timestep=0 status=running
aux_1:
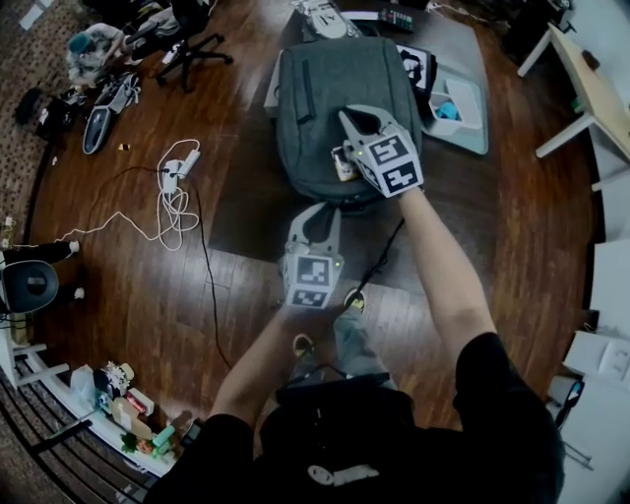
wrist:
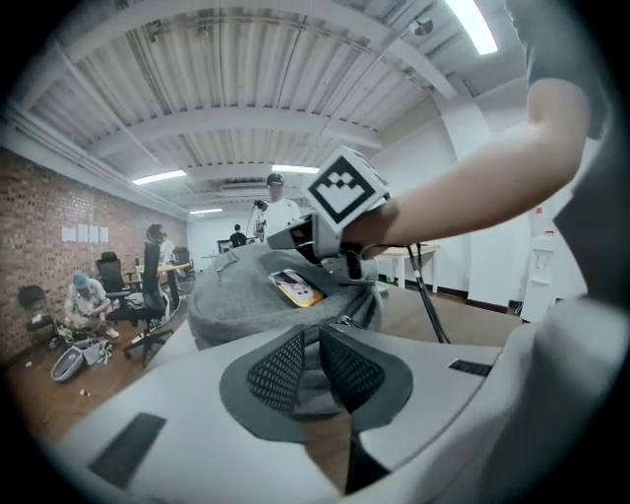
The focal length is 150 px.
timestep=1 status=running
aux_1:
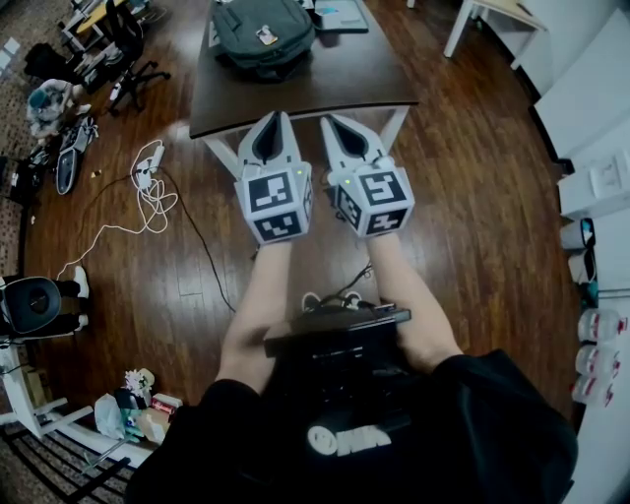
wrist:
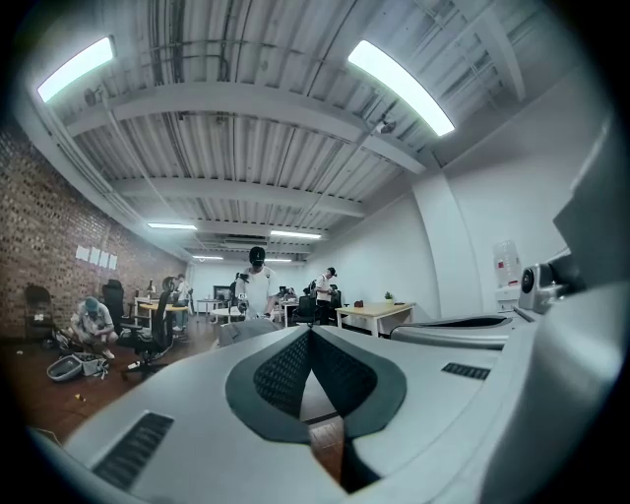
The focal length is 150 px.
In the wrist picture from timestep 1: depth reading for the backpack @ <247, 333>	0.59m
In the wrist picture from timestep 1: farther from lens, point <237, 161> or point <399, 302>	Point <399, 302>
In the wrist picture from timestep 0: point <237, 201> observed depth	5.11m
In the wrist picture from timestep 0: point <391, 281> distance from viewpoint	2.86m
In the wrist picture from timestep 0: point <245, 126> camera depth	1.68m
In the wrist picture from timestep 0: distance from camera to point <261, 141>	2.49m
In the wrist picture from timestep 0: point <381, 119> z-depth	2.04m
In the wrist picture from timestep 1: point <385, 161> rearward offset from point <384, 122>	1.08m
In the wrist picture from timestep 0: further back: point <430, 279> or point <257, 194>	Point <257, 194>
